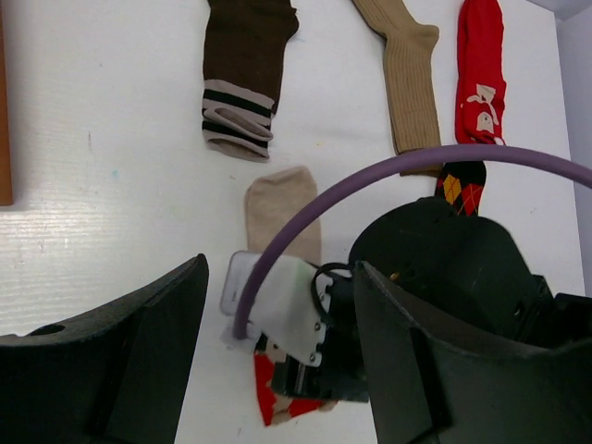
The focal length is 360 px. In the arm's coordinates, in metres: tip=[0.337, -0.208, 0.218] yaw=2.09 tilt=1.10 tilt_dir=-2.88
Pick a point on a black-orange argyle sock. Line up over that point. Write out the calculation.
Black-orange argyle sock: pixel (461, 180)
Where the gripper would land: (265, 268)
Offset right in the image ≈ 0.342 m
Offset up in the image ≈ 0.128 m
Image right, in the arm's axes = (cos(yaw), sin(yaw)) = (cos(2.09), sin(2.09)) = (-0.496, 0.868)
Image up, in the arm's axes = (-sin(yaw), cos(yaw)) = (-0.868, -0.496)
Move = offset right × image right + offset up × image up = 0.342 × (-0.496, 0.868) + 0.128 × (-0.868, -0.496) = (-0.281, 0.233) m
New position = tip + move = (0.337, -0.208) + (-0.281, 0.233) = (0.056, 0.025) m
Distance to move = √((-0.281)² + 0.233²) = 0.365 m
Lined up already (within 0.02 m)? 0.365 ≥ 0.02, so no
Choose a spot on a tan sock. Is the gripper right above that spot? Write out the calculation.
Tan sock: pixel (412, 41)
Where the gripper would land: (265, 268)
Offset right in the image ≈ 0.261 m
Offset up in the image ≈ 0.303 m
Image right, in the arm's axes = (cos(yaw), sin(yaw)) = (cos(2.09), sin(2.09)) = (-0.496, 0.868)
Image up, in the arm's axes = (-sin(yaw), cos(yaw)) = (-0.868, -0.496)
Move = offset right × image right + offset up × image up = 0.261 × (-0.496, 0.868) + 0.303 × (-0.868, -0.496) = (-0.392, 0.076) m
New position = tip + move = (0.337, -0.208) + (-0.392, 0.076) = (-0.055, -0.132) m
Distance to move = √((-0.392)² + 0.076²) = 0.399 m
Lined up (within 0.02 m)? 0.399 ≥ 0.02, so no
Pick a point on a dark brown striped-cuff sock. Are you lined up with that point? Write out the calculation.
Dark brown striped-cuff sock: pixel (250, 32)
Where the gripper would land: (265, 268)
Offset right in the image ≈ 0.044 m (as if seen from straight overhead; perspective puts the point's pixel left of the landing spot)
Offset up in the image ≈ 0.244 m
Image right, in the arm's axes = (cos(yaw), sin(yaw)) = (cos(2.09), sin(2.09)) = (-0.496, 0.868)
Image up, in the arm's axes = (-sin(yaw), cos(yaw)) = (-0.868, -0.496)
Move = offset right × image right + offset up × image up = 0.044 × (-0.496, 0.868) + 0.244 × (-0.868, -0.496) = (-0.234, -0.083) m
New position = tip + move = (0.337, -0.208) + (-0.234, -0.083) = (0.103, -0.291) m
Distance to move = √((-0.234)² + (-0.083)²) = 0.248 m
Lined up (within 0.02 m)? 0.248 ≥ 0.02, so no
